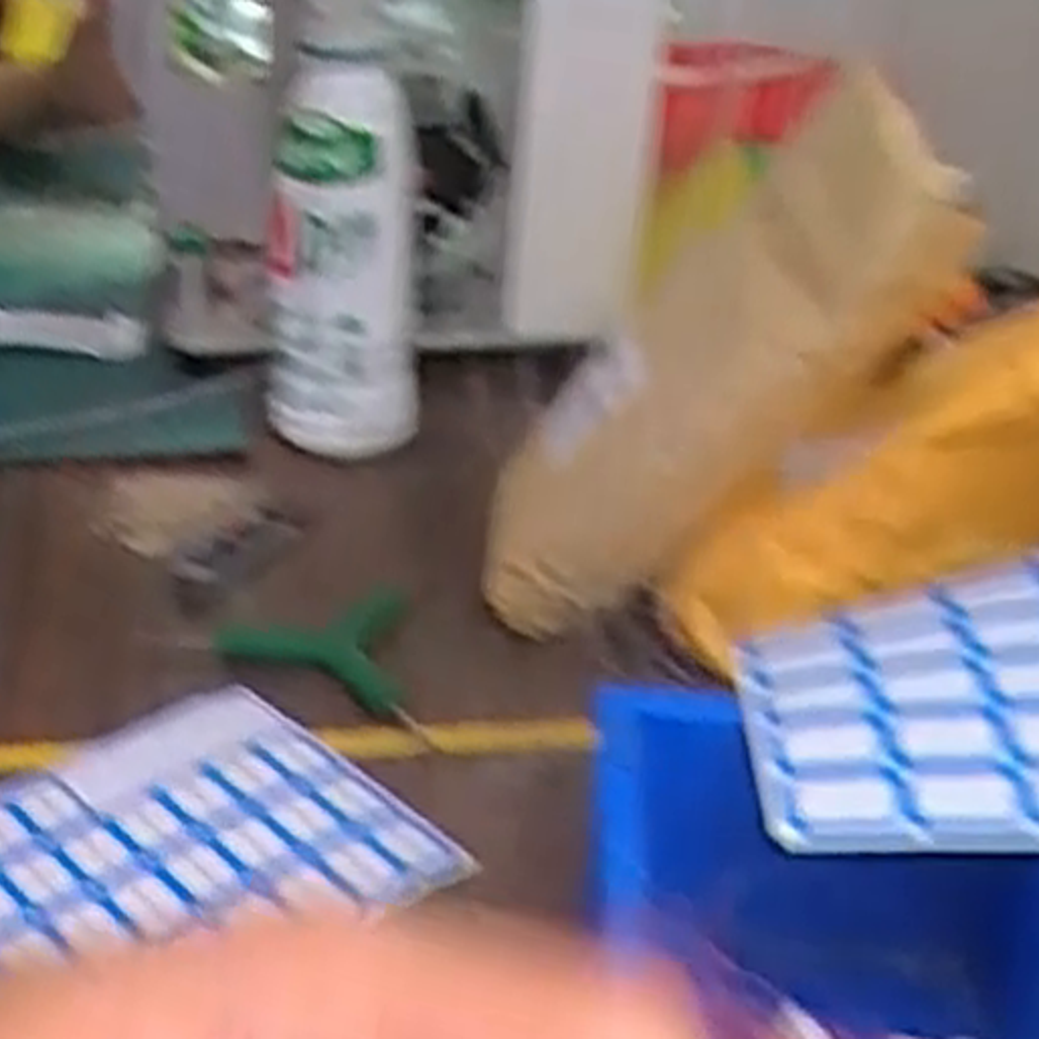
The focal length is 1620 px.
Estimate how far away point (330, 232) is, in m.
0.700
